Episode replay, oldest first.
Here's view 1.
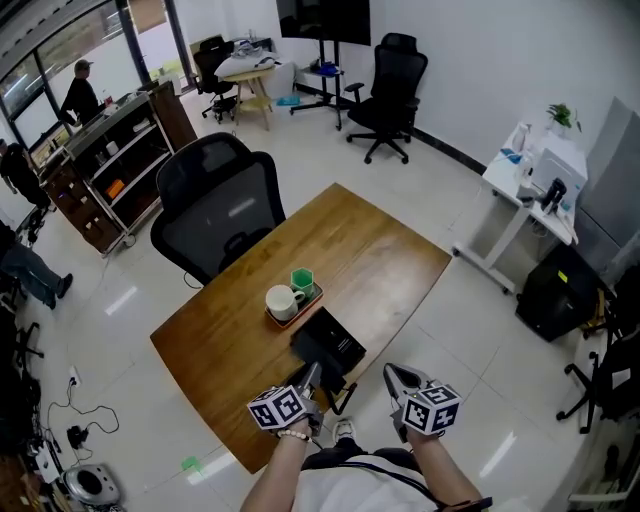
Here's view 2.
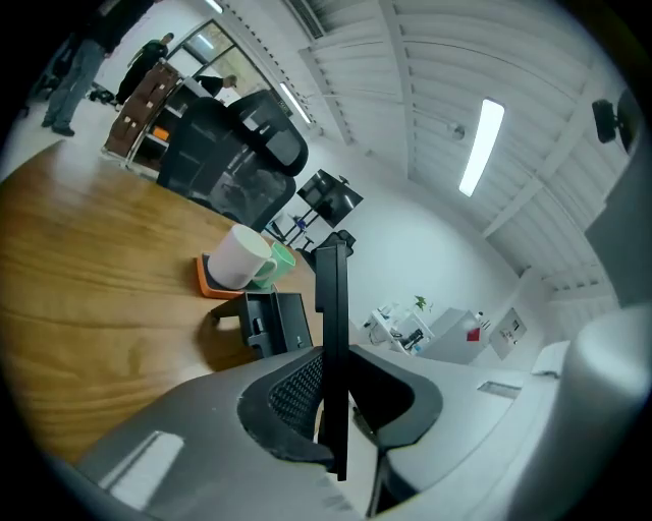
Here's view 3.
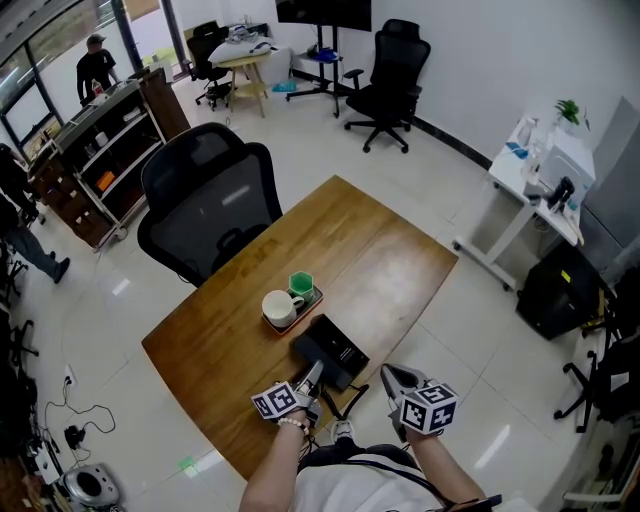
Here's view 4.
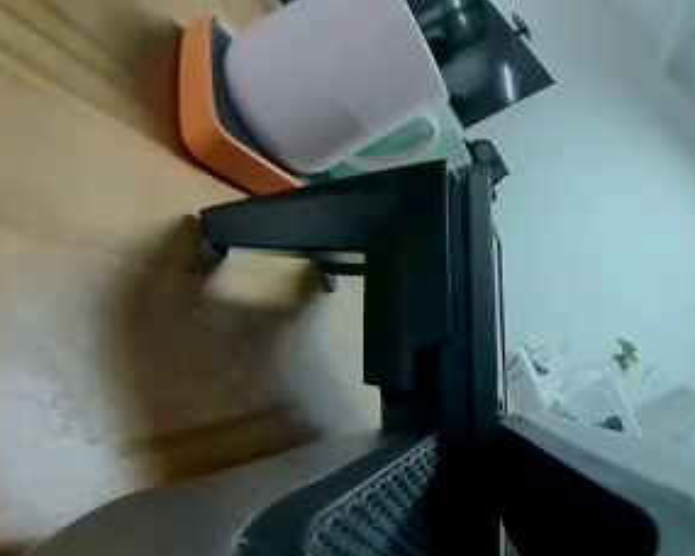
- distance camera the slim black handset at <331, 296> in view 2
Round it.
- 0.1 meters
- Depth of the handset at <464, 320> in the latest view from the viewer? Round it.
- 0.1 meters
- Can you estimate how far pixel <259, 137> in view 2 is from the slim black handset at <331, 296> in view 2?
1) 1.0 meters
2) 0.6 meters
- 2
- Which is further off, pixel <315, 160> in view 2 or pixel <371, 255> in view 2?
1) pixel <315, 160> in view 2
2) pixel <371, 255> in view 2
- 1
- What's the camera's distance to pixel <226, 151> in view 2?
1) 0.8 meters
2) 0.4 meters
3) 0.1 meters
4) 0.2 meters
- 2
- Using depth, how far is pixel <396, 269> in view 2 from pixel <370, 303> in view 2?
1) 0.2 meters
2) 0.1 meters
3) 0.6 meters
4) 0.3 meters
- 3
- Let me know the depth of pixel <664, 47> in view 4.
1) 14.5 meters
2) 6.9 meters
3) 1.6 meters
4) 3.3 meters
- 3
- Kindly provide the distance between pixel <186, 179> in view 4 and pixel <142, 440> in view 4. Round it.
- 0.1 meters
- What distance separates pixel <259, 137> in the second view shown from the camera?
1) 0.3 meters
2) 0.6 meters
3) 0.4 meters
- 3
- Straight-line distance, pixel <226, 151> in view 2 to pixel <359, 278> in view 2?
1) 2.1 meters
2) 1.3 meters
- 1
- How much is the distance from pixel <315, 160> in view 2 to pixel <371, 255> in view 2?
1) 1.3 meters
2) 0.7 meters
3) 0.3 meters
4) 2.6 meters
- 4
